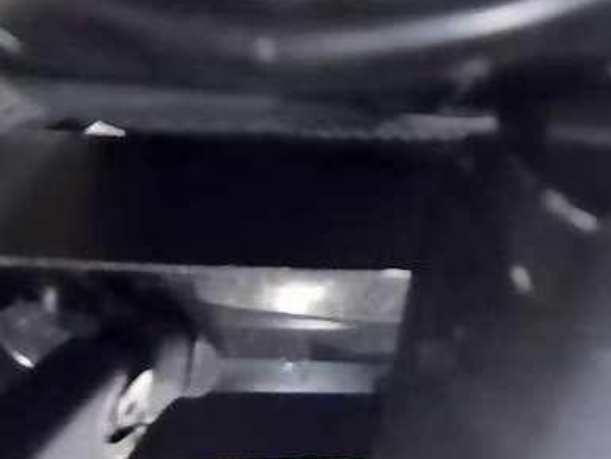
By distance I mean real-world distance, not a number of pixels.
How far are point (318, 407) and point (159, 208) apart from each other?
8.5 cm

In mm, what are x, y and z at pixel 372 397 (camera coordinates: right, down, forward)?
(19, 49, 135)

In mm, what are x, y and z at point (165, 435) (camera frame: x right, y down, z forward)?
(-39, 58, 131)

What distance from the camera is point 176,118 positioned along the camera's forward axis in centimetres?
6.2

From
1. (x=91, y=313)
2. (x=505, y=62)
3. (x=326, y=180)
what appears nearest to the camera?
(x=505, y=62)

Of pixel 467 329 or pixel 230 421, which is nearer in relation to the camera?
pixel 467 329

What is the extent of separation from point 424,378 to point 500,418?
0.013 meters

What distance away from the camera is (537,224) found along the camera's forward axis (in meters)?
0.046

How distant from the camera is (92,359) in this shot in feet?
0.309

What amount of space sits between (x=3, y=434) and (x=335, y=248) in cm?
5.9

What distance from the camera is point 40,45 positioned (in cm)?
5.3

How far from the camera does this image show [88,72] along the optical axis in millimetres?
55

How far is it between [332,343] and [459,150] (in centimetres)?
7.4

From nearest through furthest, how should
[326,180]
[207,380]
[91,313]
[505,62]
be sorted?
[505,62]
[326,180]
[91,313]
[207,380]

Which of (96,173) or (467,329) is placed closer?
(467,329)

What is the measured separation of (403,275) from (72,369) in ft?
0.216

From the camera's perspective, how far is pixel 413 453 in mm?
62

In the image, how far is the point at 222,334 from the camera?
0.387 feet

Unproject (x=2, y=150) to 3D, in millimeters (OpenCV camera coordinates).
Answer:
(-50, -13, 79)

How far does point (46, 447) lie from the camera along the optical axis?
0.242 ft

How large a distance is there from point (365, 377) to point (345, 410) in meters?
0.012

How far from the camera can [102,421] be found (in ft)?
0.294

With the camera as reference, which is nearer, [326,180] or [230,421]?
[326,180]
